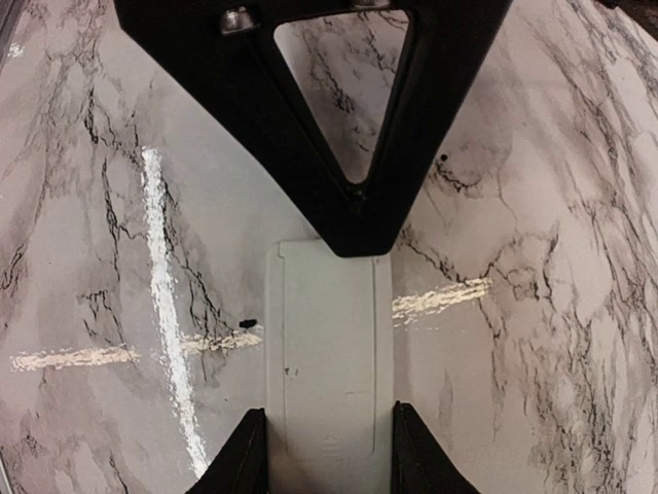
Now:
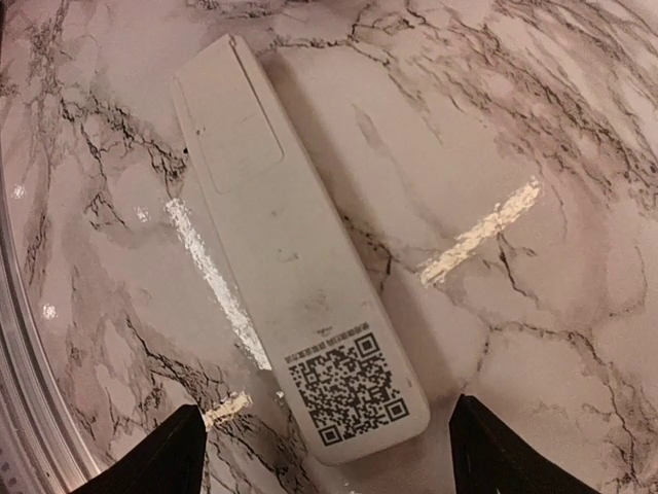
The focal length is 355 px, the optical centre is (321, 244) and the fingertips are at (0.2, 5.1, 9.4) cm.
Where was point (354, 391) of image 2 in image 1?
out of view
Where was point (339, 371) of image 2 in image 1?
out of view
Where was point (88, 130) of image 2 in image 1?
[113, 179]
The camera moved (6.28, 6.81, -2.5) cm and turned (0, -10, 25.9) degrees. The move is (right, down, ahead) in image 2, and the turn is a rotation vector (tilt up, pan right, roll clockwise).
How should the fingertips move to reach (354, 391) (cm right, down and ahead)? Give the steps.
Match in image 1: out of view, so can't triangulate
Depth ≈ 8.8 cm
Right of the camera ≈ 0.9 cm
Down from the camera ≈ 3.9 cm
From the fingertips = (right, down, depth) - fingertips = (0.9, 3.9, 8.8) - (0.2, 5.1, 9.4) = (0.7, -1.2, -0.6) cm
Is that point where the fingertips would close? maybe
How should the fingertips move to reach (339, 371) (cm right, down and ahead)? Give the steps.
Match in image 1: out of view, so can't triangulate
Depth ≈ 9.0 cm
Right of the camera = (x - centre x) × depth / focal length = (339 - 321) × 9.0 / 355 = 0.5 cm
Down from the camera = (y - centre y) × depth / focal length = (371 - 244) × 9.0 / 355 = 3.2 cm
From the fingertips = (right, down, depth) - fingertips = (0.5, 3.2, 9.0) - (0.2, 5.1, 9.4) = (0.3, -1.9, -0.4) cm
Is that point where the fingertips would close? maybe
